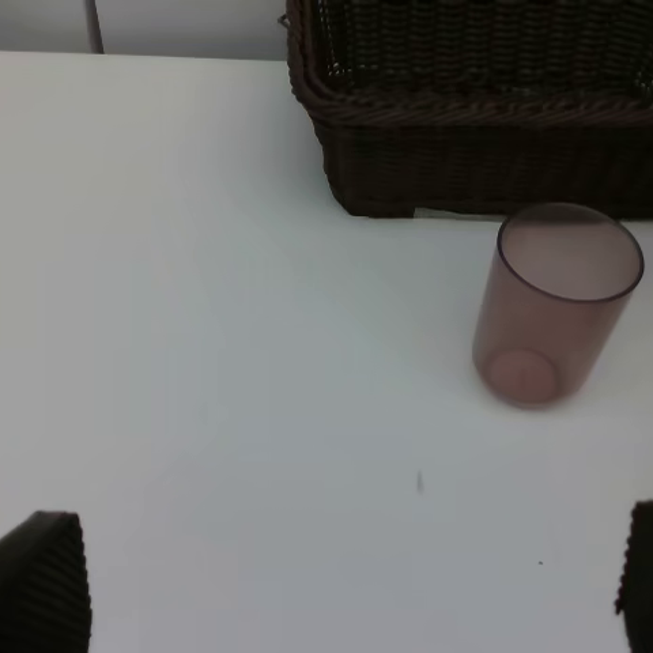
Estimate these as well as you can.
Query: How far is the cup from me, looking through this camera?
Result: Maybe 0.377 m.
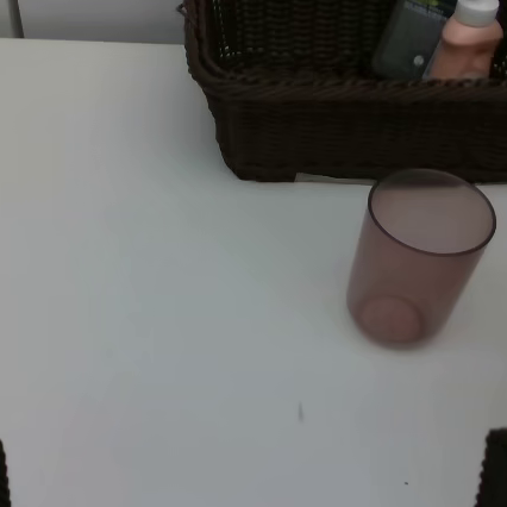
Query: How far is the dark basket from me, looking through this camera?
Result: Maybe 0.482 m.
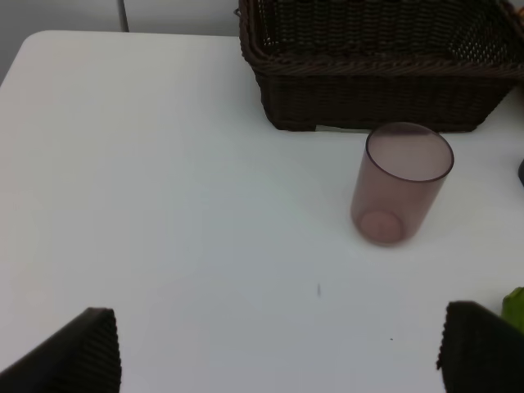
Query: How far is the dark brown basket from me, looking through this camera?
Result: Maybe 0.457 m.
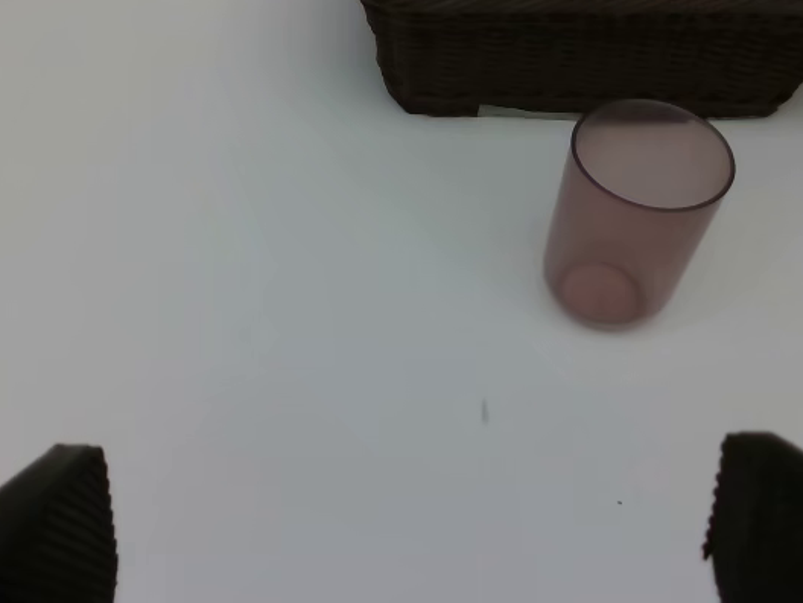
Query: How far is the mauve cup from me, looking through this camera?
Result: Maybe 0.378 m.
